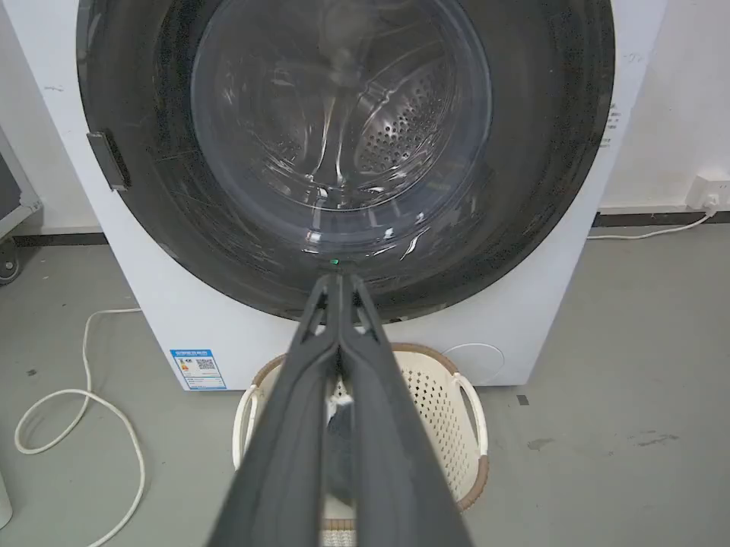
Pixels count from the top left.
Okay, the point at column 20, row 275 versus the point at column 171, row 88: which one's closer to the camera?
The point at column 171, row 88.
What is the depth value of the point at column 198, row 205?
40.8 cm.
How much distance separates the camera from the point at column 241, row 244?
43.7 cm.
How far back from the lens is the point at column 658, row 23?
32.0 cm.
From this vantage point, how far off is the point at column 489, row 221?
39.9 cm.
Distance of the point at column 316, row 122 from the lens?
40.6 cm.
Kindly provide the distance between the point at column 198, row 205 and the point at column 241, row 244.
6.5 cm.
